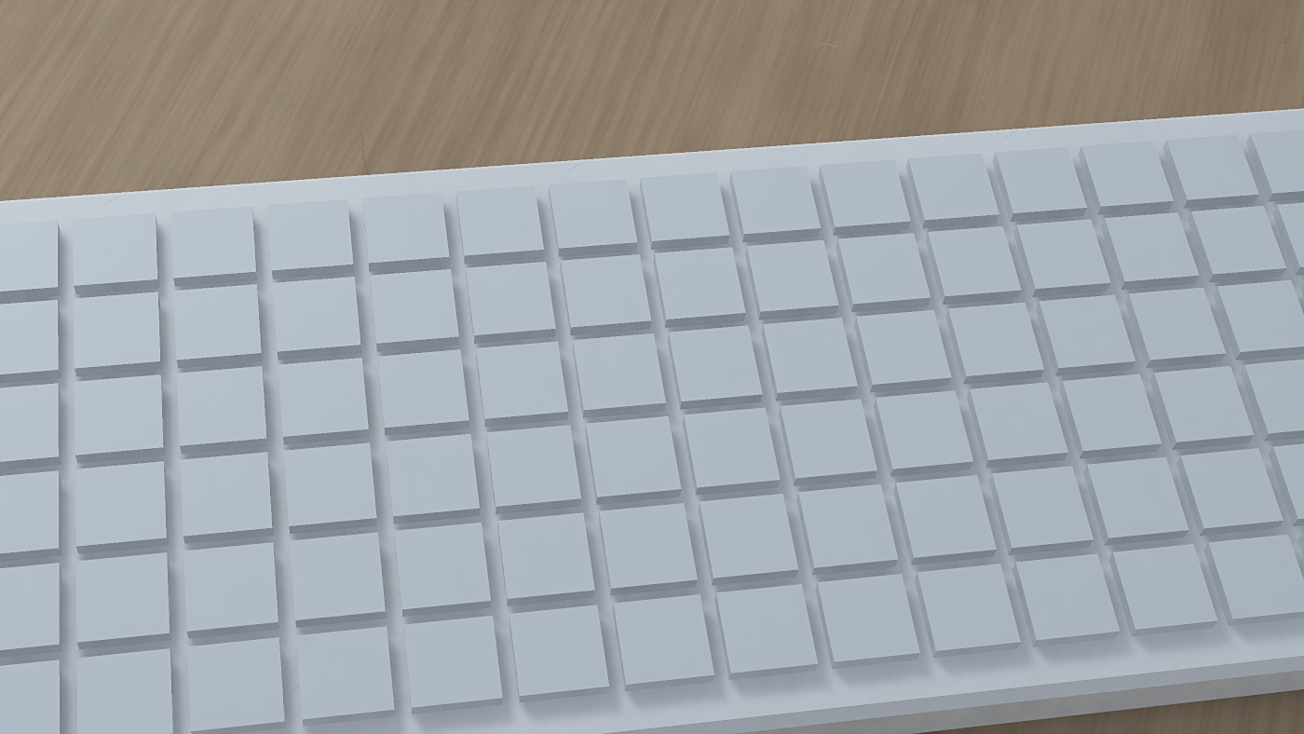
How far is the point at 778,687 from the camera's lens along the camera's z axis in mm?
380

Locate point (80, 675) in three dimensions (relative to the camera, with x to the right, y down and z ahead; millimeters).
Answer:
(-100, 54, 367)

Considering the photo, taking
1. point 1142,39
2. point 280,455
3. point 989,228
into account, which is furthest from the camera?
point 1142,39

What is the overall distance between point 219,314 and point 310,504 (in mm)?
46

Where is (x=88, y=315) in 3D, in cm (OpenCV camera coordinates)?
(-10.9, -1.0, 40.7)

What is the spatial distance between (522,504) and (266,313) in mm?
66

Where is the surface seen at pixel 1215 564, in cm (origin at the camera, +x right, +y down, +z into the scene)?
(10.6, 3.7, 39.7)

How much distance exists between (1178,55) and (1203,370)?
3.91 inches

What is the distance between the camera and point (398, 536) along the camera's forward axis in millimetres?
387

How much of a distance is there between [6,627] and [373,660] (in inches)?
2.54

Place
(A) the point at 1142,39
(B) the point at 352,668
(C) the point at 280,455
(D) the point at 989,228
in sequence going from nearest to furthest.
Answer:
(B) the point at 352,668
(C) the point at 280,455
(D) the point at 989,228
(A) the point at 1142,39

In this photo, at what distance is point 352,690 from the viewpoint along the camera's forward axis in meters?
0.370

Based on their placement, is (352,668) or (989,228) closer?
(352,668)

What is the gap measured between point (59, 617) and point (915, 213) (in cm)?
18.9

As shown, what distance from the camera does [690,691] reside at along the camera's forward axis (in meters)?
0.378

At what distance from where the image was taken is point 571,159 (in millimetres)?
457

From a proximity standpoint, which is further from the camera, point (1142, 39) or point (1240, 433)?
point (1142, 39)

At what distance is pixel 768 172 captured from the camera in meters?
0.438

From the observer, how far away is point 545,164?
1.438 feet

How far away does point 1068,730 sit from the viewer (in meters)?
0.395

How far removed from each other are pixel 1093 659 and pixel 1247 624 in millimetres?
31

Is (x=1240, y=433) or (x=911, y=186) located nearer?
(x=1240, y=433)

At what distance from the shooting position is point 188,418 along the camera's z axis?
39.6 cm
